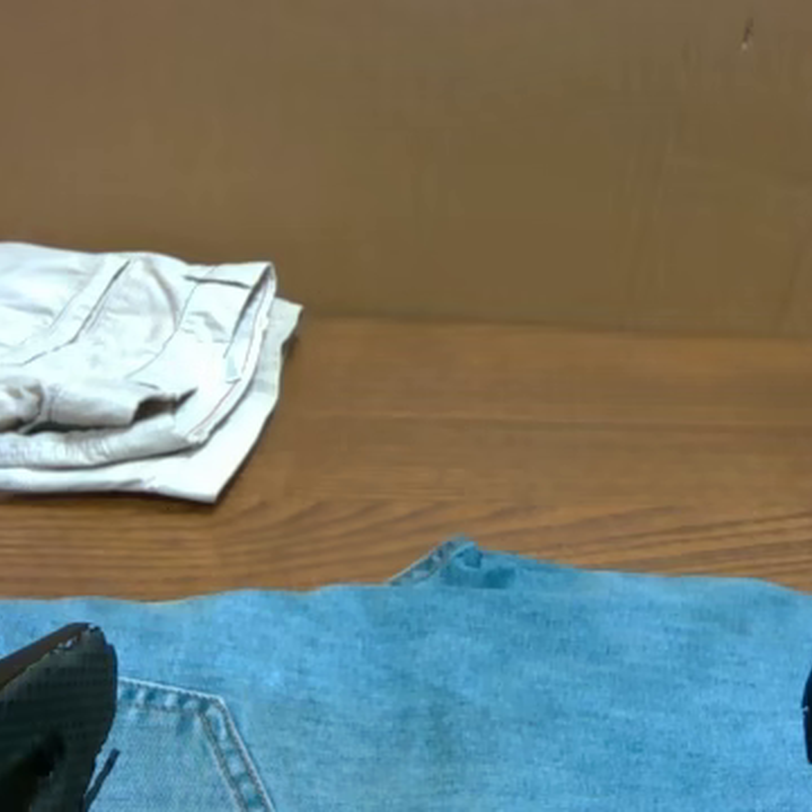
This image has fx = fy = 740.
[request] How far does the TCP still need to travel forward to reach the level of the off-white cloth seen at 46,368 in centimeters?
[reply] 31.5 centimetres
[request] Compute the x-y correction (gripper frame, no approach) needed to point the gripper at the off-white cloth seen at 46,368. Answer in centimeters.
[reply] left by 24.2 centimetres, down by 9.2 centimetres
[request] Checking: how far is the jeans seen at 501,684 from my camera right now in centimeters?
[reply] 30.1 centimetres
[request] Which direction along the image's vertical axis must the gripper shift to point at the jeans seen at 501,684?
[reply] down
